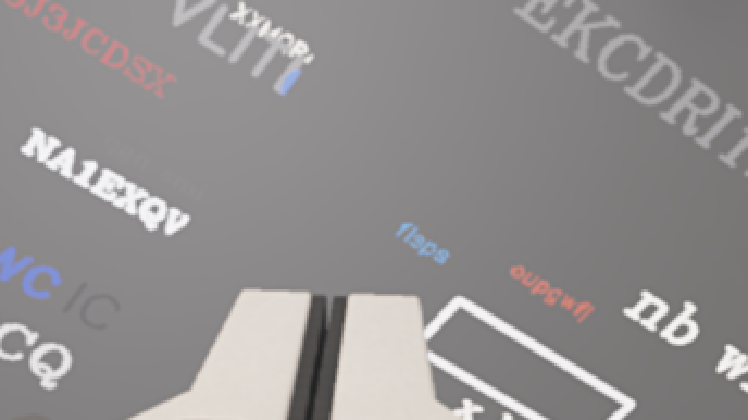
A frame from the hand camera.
Q1. How big is the sideways gap from the hand to the spot at pixel [572, 70], and which way? Roughly is fine. Answer in a sentence.
A1. Centering the tool tip on the spot at pixel [572, 70] calls for a sideways translation of 3 centimeters to the right.

Q2. How far is it, along the gripper's heading, from the fingertips to the spot at pixel [572, 70]? Roughly is fine. Answer in a sentence.
A2. The approach depth from the fingertips to the spot at pixel [572, 70] is about 9 centimeters.

Q3. If we only count the gripper's forward direction, how far is the spot at pixel [592, 318] from the fingertips? Roughly is fine. Answer in a sentence.
A3. Depth-wise, along the approach, the spot at pixel [592, 318] lies in front of the fingers by 9 centimeters.

Q4. If you want to line up with the spot at pixel [592, 318], is it a left or a right move? Answer in a sentence.
A4. Relative to my fingers, the spot at pixel [592, 318] is on my right.

